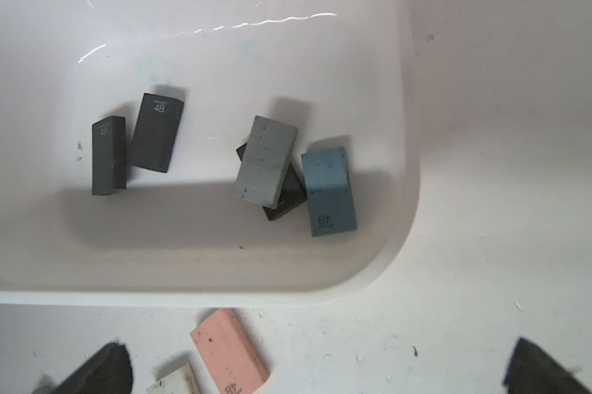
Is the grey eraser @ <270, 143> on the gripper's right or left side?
left
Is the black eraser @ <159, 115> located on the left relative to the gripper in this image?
yes
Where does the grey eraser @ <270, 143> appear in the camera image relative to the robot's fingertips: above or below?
above
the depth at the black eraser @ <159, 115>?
about 245 millimetres
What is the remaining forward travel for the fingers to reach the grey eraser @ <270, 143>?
about 130 millimetres
